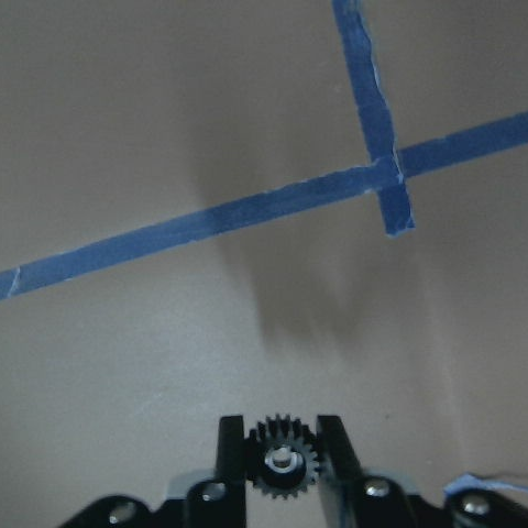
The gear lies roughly 3 millimeters from the fingertips.
